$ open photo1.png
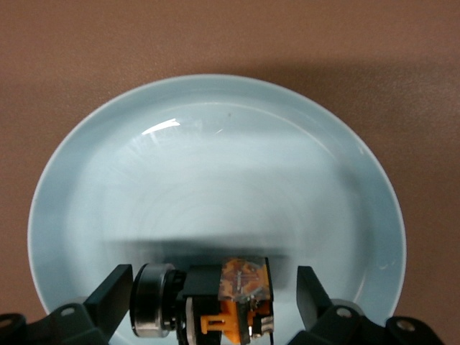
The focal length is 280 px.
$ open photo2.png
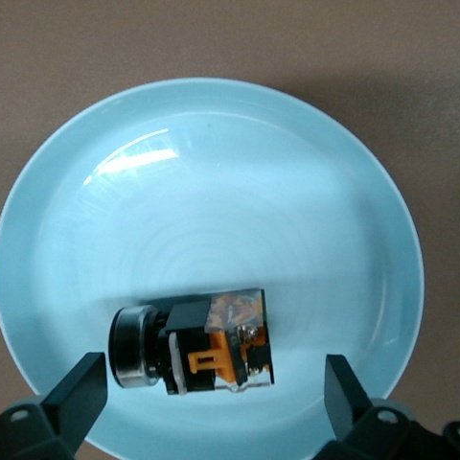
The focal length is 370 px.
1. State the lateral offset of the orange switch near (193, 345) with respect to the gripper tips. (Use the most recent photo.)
0.3 inches to the left
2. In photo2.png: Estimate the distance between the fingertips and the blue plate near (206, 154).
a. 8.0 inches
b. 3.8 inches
b
